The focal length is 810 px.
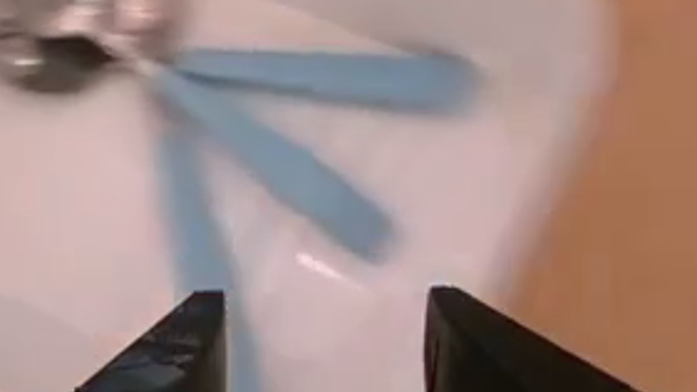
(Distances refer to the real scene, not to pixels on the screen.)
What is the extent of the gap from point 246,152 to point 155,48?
0.153 feet

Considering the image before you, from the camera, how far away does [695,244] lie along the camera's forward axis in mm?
238

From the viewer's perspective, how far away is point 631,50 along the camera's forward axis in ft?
0.822

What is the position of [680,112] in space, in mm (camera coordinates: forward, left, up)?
(246, -94, 24)

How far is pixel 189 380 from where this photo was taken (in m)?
0.075

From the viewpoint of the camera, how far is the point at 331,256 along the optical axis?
24.5 cm

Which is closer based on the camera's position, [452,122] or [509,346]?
[509,346]

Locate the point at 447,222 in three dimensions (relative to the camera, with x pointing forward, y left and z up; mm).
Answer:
(245, -28, -8)

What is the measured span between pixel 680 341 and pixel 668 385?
0.013 m

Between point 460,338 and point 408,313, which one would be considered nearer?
point 460,338

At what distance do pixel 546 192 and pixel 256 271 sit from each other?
88 millimetres

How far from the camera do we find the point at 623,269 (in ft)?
0.779

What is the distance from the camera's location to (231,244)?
0.245 m

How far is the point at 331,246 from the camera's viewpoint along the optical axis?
0.805 ft

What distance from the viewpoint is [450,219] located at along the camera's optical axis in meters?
0.245

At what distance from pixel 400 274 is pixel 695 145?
91mm

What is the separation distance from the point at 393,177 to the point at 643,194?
0.231ft

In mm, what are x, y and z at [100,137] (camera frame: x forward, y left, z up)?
(254, 81, 19)

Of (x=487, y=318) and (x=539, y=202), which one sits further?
(x=539, y=202)

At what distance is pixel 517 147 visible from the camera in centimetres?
24.8
